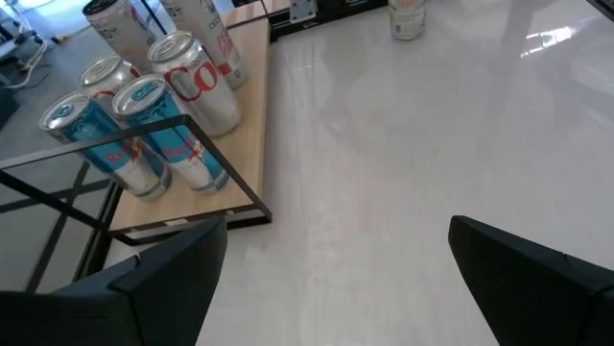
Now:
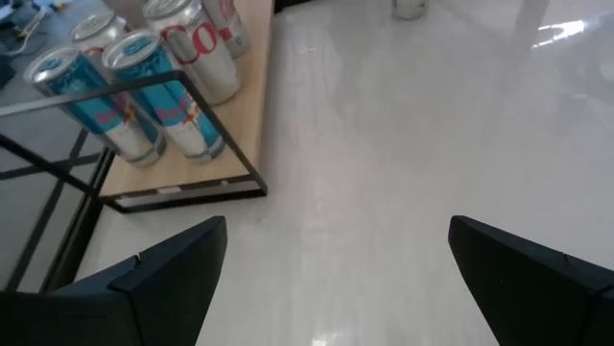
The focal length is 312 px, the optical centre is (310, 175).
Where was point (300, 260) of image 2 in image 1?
[307, 285]
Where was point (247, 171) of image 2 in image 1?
[251, 201]
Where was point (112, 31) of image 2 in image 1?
[119, 74]
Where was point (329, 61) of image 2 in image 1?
[325, 87]
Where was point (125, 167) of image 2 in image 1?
[133, 201]
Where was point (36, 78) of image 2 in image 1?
[50, 125]
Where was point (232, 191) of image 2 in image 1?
[237, 219]
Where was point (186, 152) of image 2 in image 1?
[192, 185]
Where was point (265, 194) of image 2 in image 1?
[270, 221]
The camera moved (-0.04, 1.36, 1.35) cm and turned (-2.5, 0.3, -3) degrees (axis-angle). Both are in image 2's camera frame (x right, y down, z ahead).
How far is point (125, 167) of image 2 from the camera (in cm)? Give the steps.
Same point in image 1: (133, 201)
Lens distortion: small
Without the rotation = (133, 201) rotated by (2.5, -0.3, 3) degrees = (130, 178)
Shift in y = 178 − 167 = 11 px
Pixels from centre = 178 − 175 = 3 px
Depth = (focal length × move down − pixels from centre × move ahead) ÷ shift = (312 × 1.36 − 3 × 1.35) ÷ 11 = (424.32 − 4.05) ÷ 11 = 420.27 ÷ 11 = 38.2 cm
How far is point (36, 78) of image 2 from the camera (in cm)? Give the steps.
Same point in image 1: (50, 125)
Lens distortion: small
Without the rotation = (50, 125) rotated by (2.5, -0.3, 3) degrees = (48, 97)
Shift in y = 97 − 78 = 19 px
Pixels from centre = 97 − 175 = -78 px
Depth = (focal length × move down − pixels from centre × move ahead) ÷ shift = (312 × 1.36 − (-78) × 1.35) ÷ 19 = (424.32 − (-105.3)) ÷ 19 = 529.62 ÷ 19 = 27.9 cm
